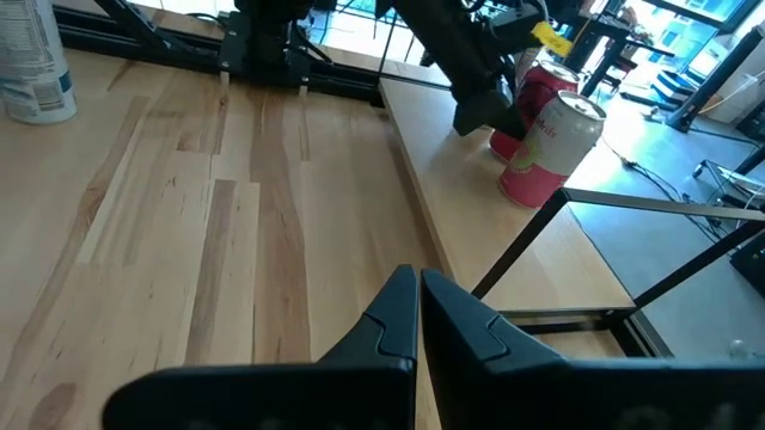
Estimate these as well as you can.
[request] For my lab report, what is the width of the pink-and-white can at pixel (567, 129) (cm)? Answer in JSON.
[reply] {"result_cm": 6.0}
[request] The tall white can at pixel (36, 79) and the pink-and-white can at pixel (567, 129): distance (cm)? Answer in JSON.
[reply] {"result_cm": 49.4}
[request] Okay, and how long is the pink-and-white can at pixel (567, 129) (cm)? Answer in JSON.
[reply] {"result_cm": 12.8}
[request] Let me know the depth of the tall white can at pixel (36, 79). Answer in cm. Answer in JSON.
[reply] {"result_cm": 34.9}
